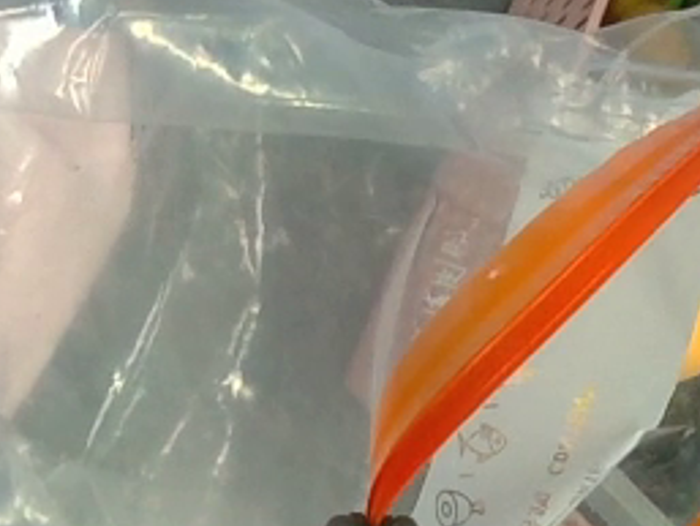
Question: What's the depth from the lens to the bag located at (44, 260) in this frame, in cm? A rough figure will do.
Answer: 32 centimetres

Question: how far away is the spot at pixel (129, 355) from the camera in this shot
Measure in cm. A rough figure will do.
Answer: 34 centimetres

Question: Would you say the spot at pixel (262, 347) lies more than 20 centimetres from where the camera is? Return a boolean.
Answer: True

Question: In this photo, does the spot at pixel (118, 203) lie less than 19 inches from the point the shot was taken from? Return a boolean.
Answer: True

